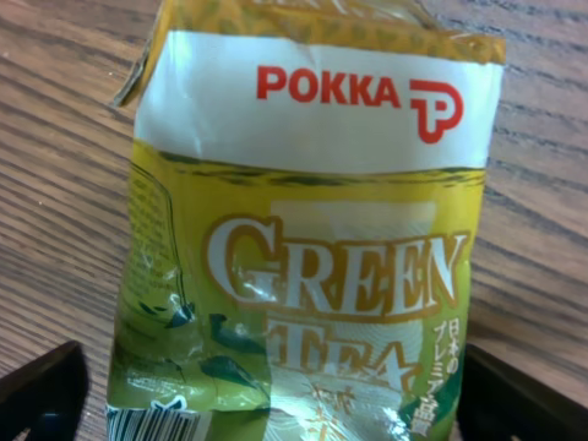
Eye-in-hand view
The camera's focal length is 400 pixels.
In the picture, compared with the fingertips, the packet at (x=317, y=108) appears higher.
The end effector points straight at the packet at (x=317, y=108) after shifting 8 mm to the right and 61 mm up.
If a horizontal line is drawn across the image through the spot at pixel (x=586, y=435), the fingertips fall above it.
